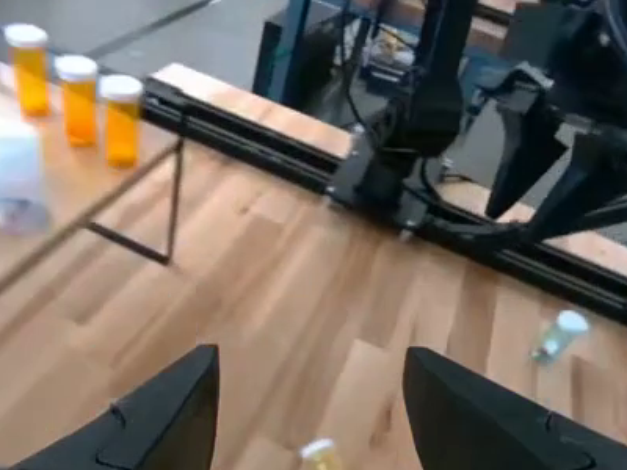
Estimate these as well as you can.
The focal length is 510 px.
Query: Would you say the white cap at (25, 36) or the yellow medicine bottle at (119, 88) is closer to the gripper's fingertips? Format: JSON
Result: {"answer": "yellow medicine bottle"}
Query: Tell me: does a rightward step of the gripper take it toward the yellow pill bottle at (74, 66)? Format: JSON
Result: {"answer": false}
